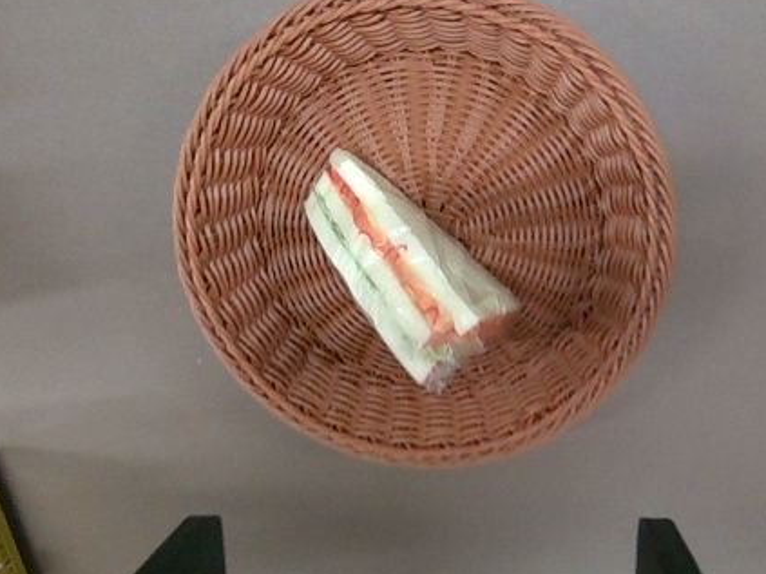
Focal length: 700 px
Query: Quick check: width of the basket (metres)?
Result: 0.291
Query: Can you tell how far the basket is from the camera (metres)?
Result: 0.443
